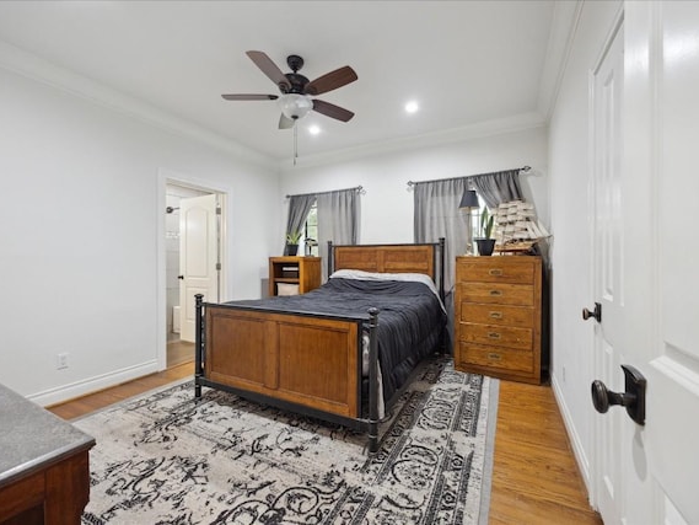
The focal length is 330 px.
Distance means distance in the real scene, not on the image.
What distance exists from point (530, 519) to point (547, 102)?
3.33 metres

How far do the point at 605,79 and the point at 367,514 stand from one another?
2.14m

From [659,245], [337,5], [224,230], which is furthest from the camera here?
[224,230]

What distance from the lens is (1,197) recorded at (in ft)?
7.71

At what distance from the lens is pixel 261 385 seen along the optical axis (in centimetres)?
236

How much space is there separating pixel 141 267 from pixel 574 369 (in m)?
3.74

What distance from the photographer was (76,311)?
9.03 ft

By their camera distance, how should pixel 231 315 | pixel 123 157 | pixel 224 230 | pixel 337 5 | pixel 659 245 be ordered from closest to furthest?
pixel 659 245 < pixel 337 5 < pixel 231 315 < pixel 123 157 < pixel 224 230

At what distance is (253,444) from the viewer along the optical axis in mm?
2006

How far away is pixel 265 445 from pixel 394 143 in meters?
3.73

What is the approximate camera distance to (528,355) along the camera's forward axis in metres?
3.08

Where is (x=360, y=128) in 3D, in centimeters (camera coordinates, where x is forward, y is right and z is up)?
(391, 12, 159)

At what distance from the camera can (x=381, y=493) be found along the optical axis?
161 cm

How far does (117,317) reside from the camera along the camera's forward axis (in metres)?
3.04

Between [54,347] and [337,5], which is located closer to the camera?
[337,5]

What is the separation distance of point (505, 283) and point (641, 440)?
283 centimetres

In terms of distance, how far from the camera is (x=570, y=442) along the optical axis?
2.06 metres

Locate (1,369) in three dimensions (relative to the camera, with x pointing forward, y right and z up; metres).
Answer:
(2.33, -2.56, -0.79)

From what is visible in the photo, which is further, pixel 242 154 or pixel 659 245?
pixel 242 154

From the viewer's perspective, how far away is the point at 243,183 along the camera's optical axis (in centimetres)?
457

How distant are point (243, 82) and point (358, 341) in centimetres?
246

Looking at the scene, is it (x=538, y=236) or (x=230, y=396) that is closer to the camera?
(x=230, y=396)

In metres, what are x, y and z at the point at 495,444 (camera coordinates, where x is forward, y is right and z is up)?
(2.07, 0.90, -1.13)
